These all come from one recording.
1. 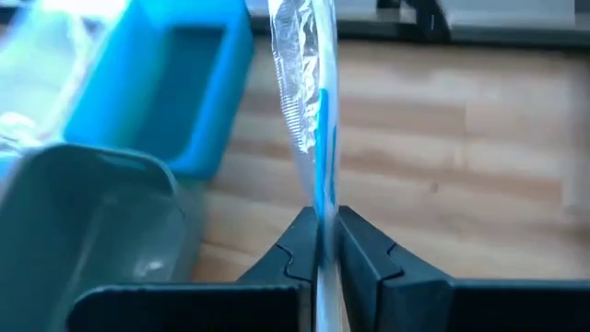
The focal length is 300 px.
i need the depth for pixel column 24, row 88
326mm

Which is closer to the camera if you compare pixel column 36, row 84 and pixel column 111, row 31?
pixel column 111, row 31

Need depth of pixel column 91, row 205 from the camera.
283mm

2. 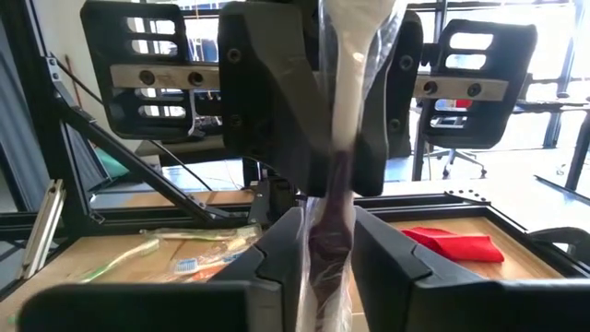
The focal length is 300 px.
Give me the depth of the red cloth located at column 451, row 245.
401mm

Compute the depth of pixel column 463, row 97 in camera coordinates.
134mm

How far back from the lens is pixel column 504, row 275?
386mm

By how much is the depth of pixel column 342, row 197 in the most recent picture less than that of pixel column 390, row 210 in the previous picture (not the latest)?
166mm

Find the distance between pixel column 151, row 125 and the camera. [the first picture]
321mm

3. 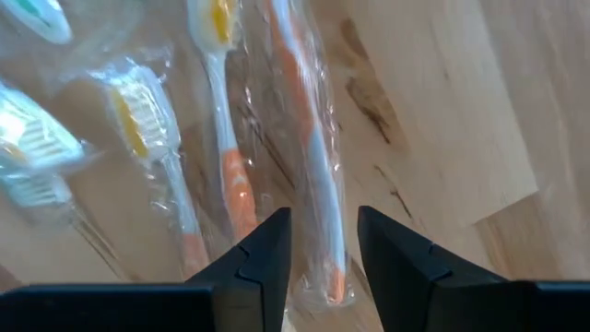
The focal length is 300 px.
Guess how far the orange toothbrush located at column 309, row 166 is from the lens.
119mm

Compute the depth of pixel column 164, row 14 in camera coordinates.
98mm

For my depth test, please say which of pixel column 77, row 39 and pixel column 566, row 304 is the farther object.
pixel column 77, row 39

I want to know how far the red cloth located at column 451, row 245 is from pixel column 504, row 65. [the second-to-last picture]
332mm

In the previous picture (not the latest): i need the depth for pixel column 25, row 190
2139mm

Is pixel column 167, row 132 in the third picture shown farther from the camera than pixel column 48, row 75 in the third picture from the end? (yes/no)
no

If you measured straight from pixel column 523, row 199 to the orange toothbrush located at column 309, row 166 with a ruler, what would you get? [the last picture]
101mm

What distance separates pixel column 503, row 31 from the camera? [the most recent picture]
114mm

